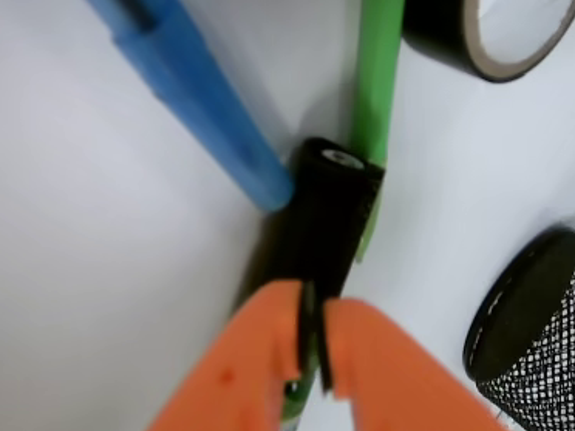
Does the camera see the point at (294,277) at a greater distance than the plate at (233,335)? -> Not in the image
